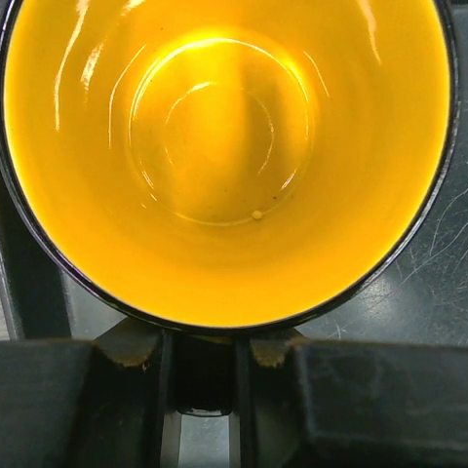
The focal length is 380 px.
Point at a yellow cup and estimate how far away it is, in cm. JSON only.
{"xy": [222, 161], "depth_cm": 13.6}
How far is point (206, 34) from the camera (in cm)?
12.0
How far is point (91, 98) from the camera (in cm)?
10.5
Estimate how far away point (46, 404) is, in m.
0.037
